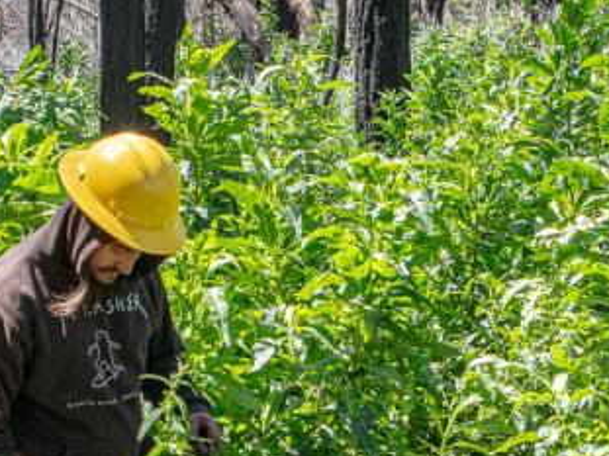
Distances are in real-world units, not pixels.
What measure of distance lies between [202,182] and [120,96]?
185 inches

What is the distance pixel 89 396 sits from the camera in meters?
4.46

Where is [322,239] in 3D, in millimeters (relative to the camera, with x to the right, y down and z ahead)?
(46, 32, 5306)

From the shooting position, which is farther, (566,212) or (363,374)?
(566,212)

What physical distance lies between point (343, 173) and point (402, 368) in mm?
1955

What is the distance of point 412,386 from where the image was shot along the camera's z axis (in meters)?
4.04

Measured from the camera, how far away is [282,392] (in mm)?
3941

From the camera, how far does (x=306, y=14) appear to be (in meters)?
17.0

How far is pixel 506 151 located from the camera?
621cm

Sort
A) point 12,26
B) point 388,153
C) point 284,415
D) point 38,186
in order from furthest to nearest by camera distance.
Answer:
point 12,26
point 388,153
point 38,186
point 284,415

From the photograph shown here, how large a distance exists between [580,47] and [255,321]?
220cm

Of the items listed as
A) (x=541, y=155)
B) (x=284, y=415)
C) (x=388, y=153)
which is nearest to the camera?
(x=284, y=415)

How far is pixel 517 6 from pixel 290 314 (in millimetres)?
9995

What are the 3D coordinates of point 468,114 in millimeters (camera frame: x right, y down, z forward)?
(612, -422, 7446)

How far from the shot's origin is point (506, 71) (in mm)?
8434

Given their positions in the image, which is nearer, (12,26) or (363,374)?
(363,374)

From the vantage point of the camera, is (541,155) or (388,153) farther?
(388,153)

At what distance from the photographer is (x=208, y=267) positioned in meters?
5.20

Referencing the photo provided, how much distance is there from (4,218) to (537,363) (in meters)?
1.50

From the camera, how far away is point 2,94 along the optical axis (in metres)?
6.14

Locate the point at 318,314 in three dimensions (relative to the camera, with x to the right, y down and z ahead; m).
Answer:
(0.03, 0.19, 4.36)

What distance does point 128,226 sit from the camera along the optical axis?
4.33 metres

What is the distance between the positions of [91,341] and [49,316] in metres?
0.12
